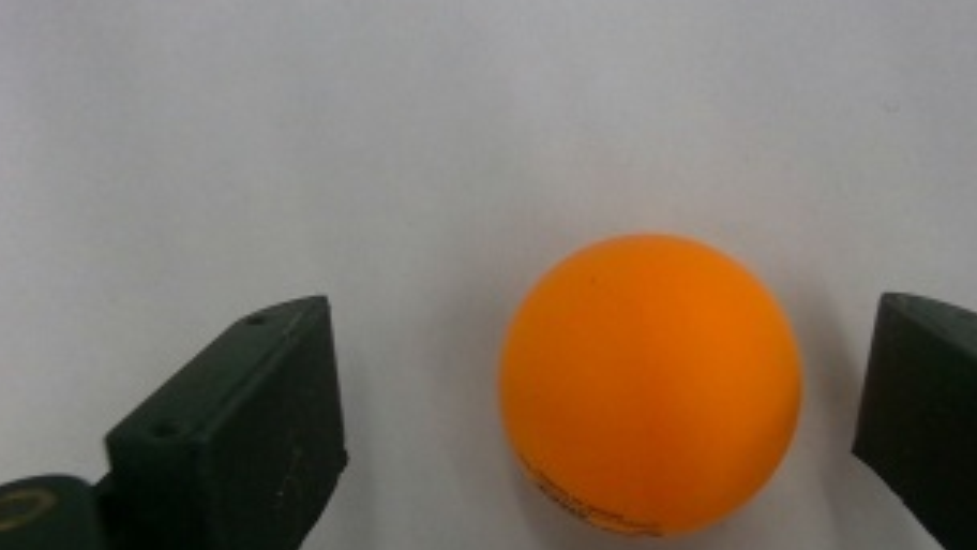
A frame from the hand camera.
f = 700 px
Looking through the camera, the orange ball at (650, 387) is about 3 inches away.
